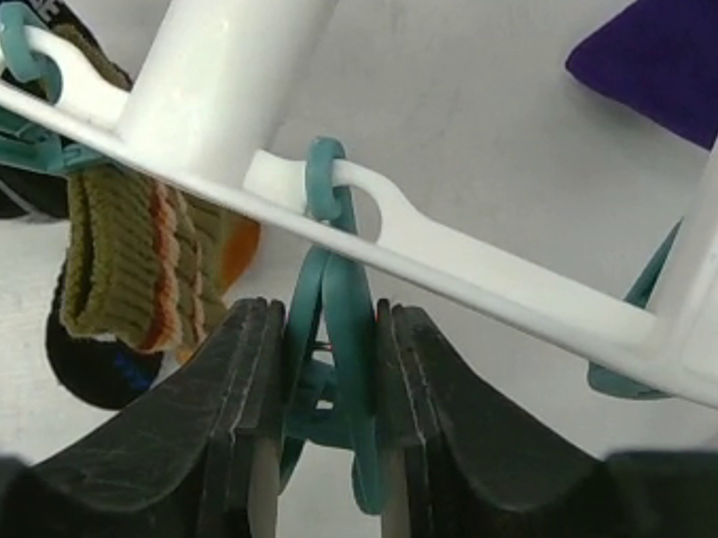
> i need the depth for pixel <407, 34>
Tell me briefly.
Depth: 557 mm.
> For this image, determine the depth of pixel <318, 98>. Tell me briefly.
Maybe 546 mm.
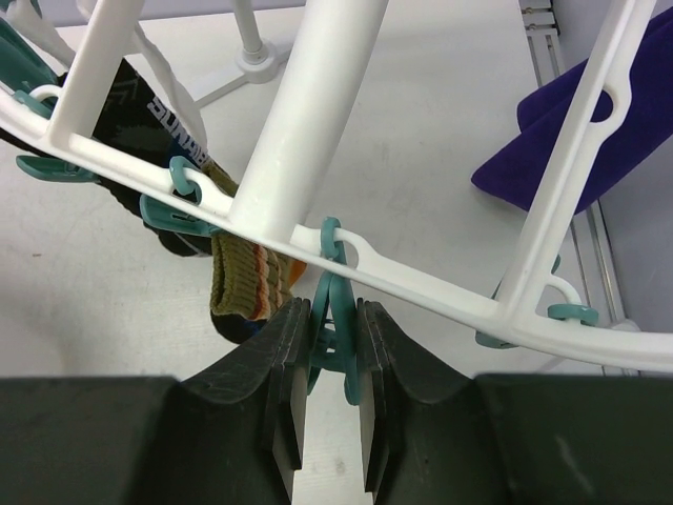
> i need the depth for pixel <223, 153>
Tell me briefly.
Depth: 571 mm.
> For this image, determine the depth of pixel <289, 27>. Tell me briefly.
Maybe 609 mm.
